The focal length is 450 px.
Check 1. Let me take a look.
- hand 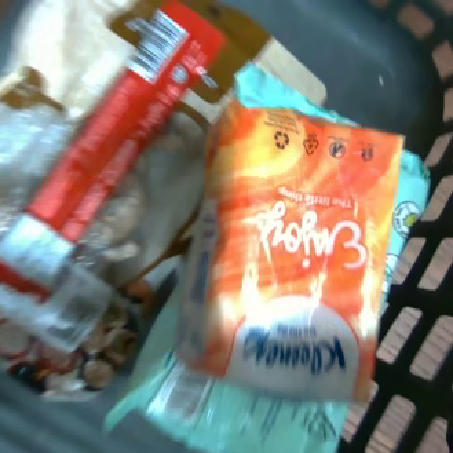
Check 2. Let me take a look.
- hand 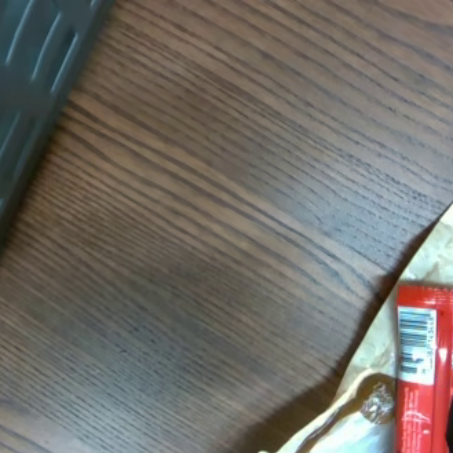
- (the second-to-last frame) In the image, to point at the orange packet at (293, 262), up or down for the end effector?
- up
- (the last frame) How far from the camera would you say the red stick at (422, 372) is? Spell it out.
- nineteen centimetres
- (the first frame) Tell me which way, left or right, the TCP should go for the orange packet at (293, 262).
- right
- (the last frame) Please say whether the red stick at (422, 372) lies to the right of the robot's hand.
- yes
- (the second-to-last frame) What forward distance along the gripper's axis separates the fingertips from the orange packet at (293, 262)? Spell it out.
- three centimetres
